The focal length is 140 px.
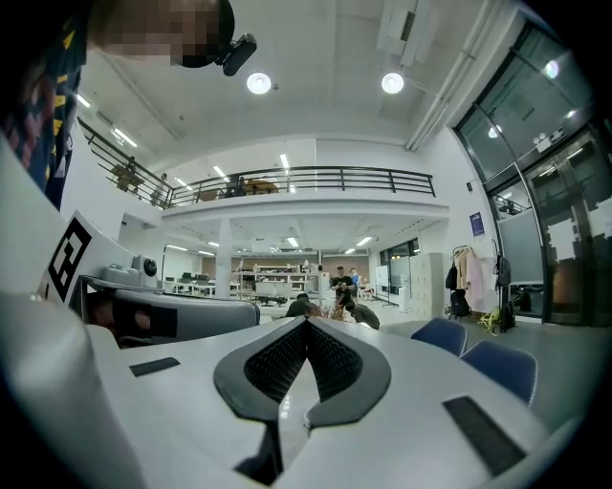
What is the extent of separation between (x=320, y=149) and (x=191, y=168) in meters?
5.785

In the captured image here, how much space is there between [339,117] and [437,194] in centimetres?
335.2

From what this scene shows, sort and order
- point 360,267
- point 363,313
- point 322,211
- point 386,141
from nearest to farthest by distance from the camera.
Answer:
point 363,313
point 322,211
point 386,141
point 360,267

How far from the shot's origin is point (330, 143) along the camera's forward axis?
3580 millimetres

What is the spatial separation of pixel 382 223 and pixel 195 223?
17.035 feet

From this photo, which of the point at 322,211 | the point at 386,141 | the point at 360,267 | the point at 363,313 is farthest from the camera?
the point at 360,267

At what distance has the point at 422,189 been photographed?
10.079 feet

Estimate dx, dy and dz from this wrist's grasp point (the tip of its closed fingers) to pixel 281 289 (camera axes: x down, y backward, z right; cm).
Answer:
(77.6, -267.7, -49.9)

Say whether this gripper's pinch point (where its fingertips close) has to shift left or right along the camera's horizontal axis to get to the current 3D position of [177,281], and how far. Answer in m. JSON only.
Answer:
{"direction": "left", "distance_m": 6.503}

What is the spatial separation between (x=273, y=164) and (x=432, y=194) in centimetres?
556.1

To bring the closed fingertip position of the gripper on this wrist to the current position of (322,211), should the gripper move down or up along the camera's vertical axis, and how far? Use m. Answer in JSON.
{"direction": "up", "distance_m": 0.795}

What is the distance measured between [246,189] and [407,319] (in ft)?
18.111

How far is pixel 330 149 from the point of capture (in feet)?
11.651

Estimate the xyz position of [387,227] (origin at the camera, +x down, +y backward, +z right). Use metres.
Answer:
(-0.647, -4.219, 2.554)

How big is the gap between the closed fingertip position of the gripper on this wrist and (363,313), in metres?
2.679

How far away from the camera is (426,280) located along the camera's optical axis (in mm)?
3029

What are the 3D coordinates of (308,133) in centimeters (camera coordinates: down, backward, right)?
(-319.6, -339.7, 3.5)

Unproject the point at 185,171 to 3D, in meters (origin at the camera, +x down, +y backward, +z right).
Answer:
(-3.545, -5.047, -5.580)

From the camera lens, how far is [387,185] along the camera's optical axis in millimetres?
3128

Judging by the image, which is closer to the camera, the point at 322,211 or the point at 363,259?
the point at 322,211

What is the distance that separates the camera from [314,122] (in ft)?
10.659

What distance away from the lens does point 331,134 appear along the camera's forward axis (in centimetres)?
340.4

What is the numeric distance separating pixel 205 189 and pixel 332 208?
368.7cm

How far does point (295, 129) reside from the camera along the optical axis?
132.12 inches

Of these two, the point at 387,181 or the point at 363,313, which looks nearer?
the point at 363,313

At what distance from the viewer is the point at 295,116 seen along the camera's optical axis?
121.93 inches

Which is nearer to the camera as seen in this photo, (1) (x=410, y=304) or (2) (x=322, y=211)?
(2) (x=322, y=211)
